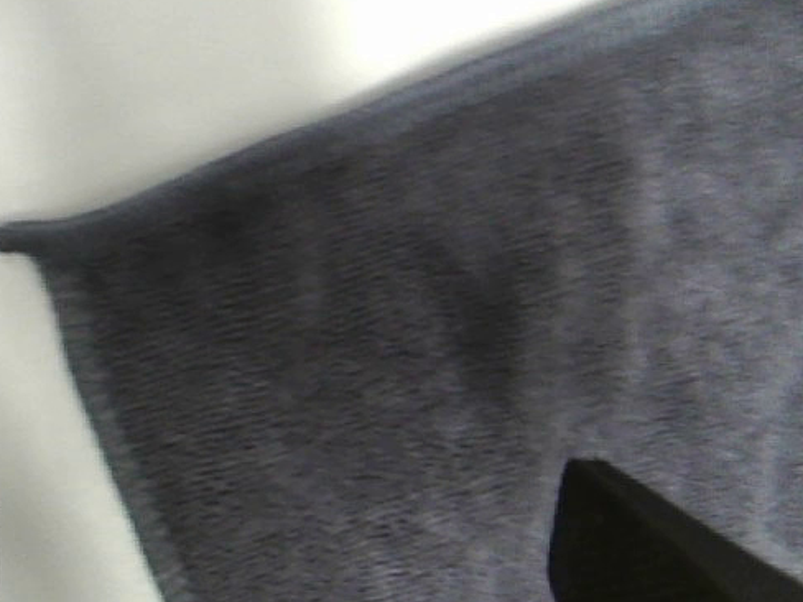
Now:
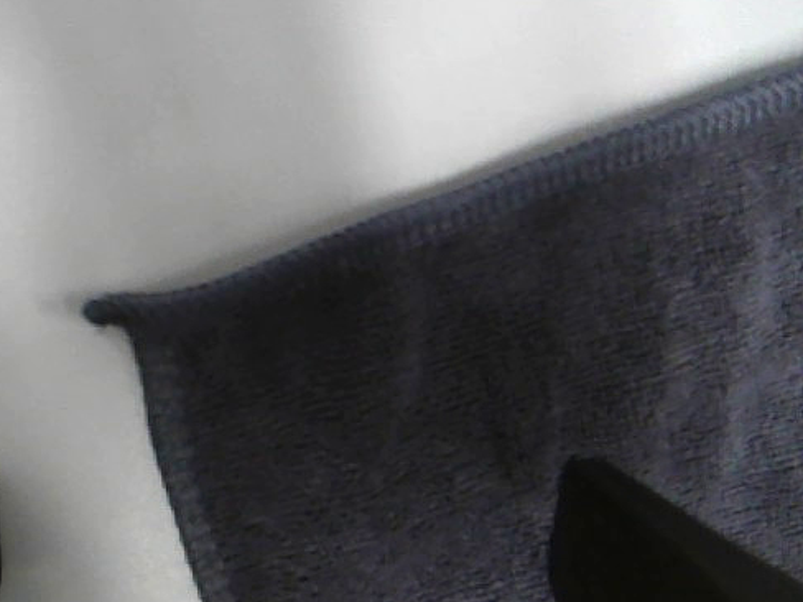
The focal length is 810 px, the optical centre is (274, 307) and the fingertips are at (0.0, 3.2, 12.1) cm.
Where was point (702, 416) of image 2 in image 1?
[600, 329]
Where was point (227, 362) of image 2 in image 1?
[133, 287]
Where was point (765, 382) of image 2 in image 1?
[660, 296]
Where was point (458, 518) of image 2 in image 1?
[369, 433]
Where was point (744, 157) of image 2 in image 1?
[623, 73]
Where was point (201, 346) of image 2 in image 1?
[106, 271]
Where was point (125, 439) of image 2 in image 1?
[43, 365]
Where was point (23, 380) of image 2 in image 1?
out of view
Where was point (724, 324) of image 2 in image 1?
[614, 240]
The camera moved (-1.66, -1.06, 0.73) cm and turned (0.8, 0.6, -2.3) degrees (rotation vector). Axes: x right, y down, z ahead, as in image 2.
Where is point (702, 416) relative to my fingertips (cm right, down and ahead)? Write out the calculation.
In image 1: (600, 329)
Lens distortion: small
Without the rotation = (600, 329) rotated by (-0.8, -0.6, 2.3) degrees = (589, 353)
Disparity in x = 589 − 702 = -113 px
Pixels from centre = 589 − 274 = 315 px
Depth = (focal length × move right − pixels from centre × move ahead) ÷ disparity = (810 × (-1.66) − 315 × 0.73) ÷ (-113) = (-1344.6 − 229.95) ÷ (-113) = -1574.55 ÷ (-113) = 13.9 cm
Right of the camera = (x − centre x) × depth ÷ focal length = (702 − 274) × 13.9 ÷ 810 = 7.3 cm
Down from the camera = (y − centre y) × depth ÷ focal length = (416 − 307) × 13.9 ÷ 810 = 1.9 cm
From the fingertips = (right, down, depth) − fingertips = (7.3, 1.9, 13.9) − (0.0, 3.2, 12.1) = (7.3, -1.3, 1.8) cm
If I closed now, would that point be between the fingertips? no
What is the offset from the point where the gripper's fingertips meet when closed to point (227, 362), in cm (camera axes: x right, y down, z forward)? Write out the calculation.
In image 1: (133, 287)
Lens distortion: small
Without the rotation = (133, 287) rotated by (-0.8, -0.6, 2.3) degrees = (125, 292)
Disparity in x = 125 − 227 = -102 px
Pixels from centre = 125 − 274 = -149 px
Depth = (focal length × move right − pixels from centre × move ahead) ÷ disparity = (810 × (-1.66) − (-149) × 0.73) ÷ (-102) = (-1344.6 − (-108.77)) ÷ (-102) = -1235.83 ÷ (-102) = 12.1 cm
Right of the camera = (x − centre x) × depth ÷ focal length = (227 − 274) × 12.1 ÷ 810 = -0.7 cm
Down from the camera = (y − centre y) × depth ÷ focal length = (362 − 307) × 12.1 ÷ 810 = 0.8 cm
From the fingertips = (right, down, depth) − fingertips = (-0.7, 0.8, 12.1) − (0.0, 3.2, 12.1) = (-0.7, -2.4, 0.0) cm
If I closed now, would that point be between the fingertips? no
